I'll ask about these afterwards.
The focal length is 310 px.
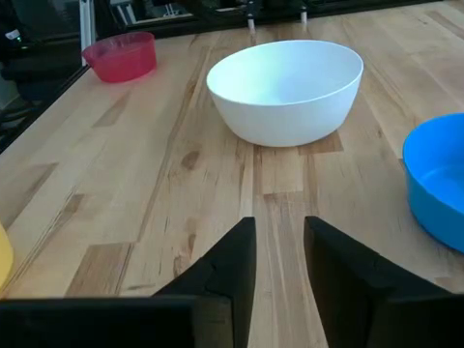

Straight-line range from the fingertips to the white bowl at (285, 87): 12.5 inches.
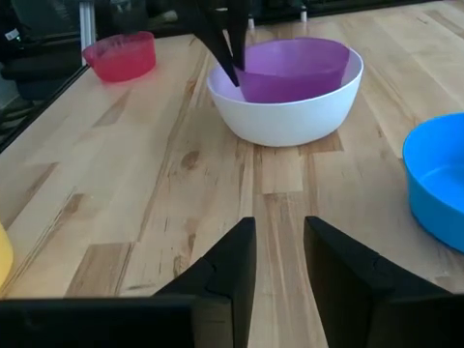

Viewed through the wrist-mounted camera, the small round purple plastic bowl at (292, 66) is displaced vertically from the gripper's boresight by 1.8 inches up.
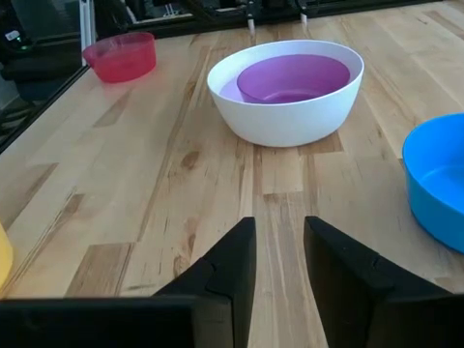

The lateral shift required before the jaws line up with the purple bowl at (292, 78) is 1.6 inches right.
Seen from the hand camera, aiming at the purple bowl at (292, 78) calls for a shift up.
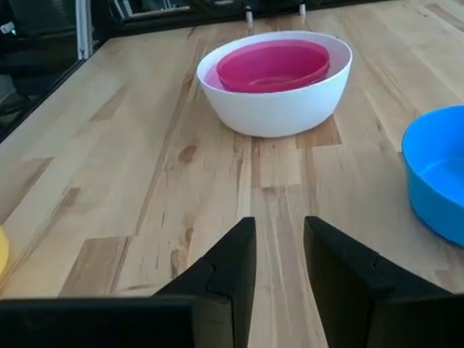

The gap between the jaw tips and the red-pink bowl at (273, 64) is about 12.6 inches.
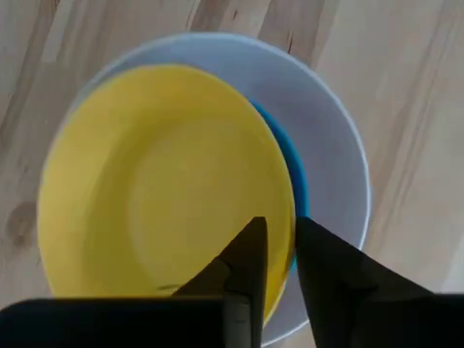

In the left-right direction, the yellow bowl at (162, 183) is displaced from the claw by 2.1 inches left.
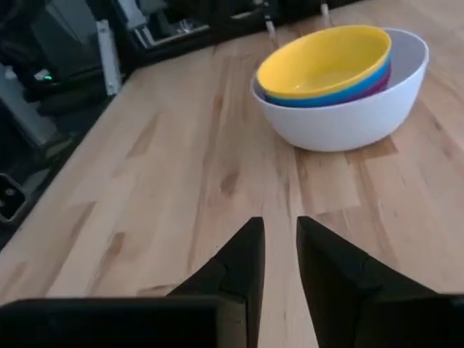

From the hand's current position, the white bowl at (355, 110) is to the right.
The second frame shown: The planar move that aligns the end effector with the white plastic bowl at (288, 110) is 0.9 inches right and 0.4 inches up.
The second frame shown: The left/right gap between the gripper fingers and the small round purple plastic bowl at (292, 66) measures 1.6 inches right.
